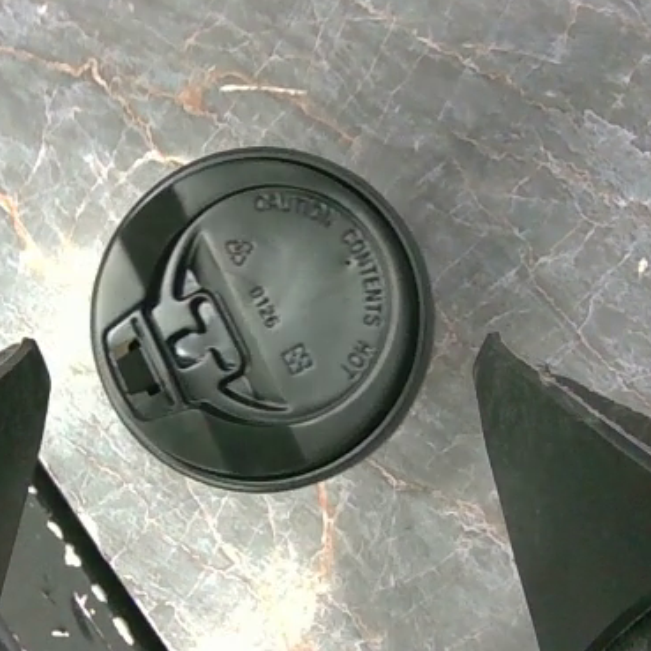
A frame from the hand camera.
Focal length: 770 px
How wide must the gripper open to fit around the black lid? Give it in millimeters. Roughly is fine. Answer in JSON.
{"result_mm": 84}

